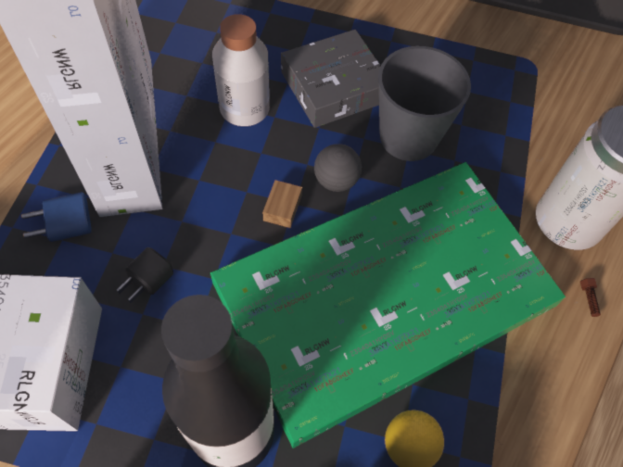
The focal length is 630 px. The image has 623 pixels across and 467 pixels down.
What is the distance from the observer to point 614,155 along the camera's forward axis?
17.83 inches

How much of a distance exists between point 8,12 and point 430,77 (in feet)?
1.179

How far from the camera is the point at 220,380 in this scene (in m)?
0.301

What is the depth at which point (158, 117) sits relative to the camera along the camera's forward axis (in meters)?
0.615

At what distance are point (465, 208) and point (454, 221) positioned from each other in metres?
0.018

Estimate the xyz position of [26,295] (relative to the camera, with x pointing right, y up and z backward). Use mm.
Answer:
(-202, -44, -458)

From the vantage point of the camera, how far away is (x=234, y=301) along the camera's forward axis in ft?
1.651

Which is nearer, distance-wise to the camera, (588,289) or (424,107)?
(588,289)

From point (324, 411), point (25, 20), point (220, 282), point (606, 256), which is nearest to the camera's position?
point (25, 20)

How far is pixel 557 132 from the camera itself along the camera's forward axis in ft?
2.058

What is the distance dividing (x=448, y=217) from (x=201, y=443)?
0.293 meters

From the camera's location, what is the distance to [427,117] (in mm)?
526

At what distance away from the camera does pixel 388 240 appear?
53.4cm

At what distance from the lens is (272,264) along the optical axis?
20.46 inches

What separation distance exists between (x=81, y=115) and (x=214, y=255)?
0.163m

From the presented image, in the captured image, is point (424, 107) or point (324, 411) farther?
point (424, 107)

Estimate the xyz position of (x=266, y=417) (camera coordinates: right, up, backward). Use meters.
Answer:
(-0.026, -0.109, -0.377)

